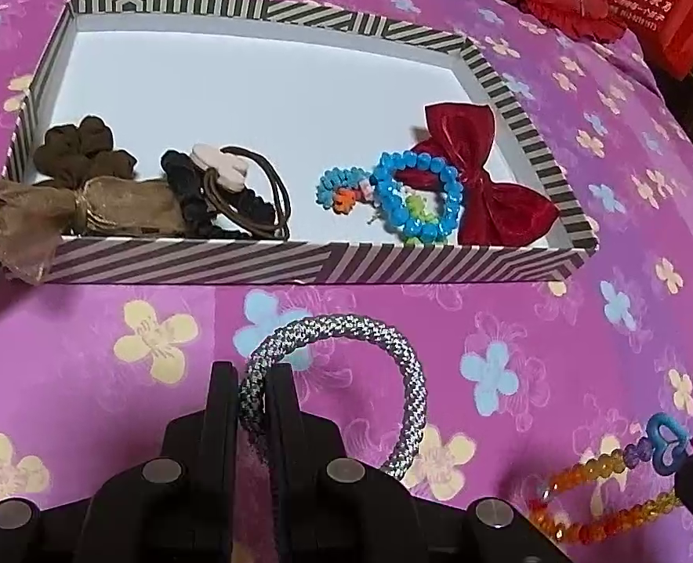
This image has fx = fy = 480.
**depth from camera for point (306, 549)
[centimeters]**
6.7 cm

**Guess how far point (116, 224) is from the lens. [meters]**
0.183 m

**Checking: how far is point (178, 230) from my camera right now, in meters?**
0.201 m

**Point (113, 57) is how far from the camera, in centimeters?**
28.1 cm

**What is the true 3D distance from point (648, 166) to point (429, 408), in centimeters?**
45.4 cm

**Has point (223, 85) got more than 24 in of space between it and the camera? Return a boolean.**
False

